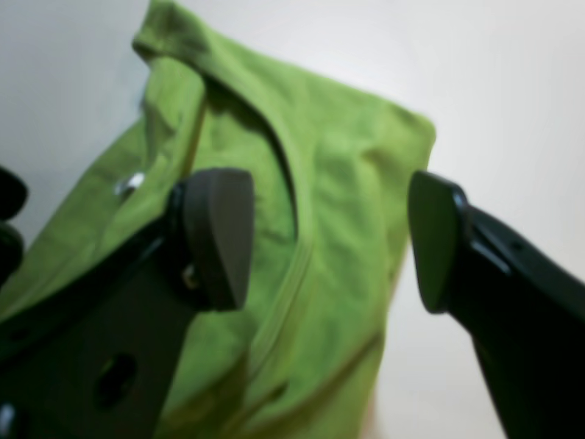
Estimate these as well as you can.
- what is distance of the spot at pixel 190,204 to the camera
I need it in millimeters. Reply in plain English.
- The camera is separated from the spot at pixel 190,204 by 80 millimeters.
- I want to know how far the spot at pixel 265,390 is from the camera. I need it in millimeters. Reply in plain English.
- The z-distance from the camera to the spot at pixel 265,390 is 153 millimeters.
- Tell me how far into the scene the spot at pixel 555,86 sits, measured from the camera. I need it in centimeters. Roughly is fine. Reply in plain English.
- In camera coordinates, the spot at pixel 555,86 has a depth of 26 centimeters.
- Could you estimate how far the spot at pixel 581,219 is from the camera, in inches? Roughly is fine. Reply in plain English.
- Seen from the camera, the spot at pixel 581,219 lies at a depth of 8 inches.
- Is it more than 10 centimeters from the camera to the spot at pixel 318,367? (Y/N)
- Y
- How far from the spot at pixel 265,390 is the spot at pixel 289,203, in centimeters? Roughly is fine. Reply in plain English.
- Going straight from the spot at pixel 289,203 to the spot at pixel 265,390 covers 9 centimeters.
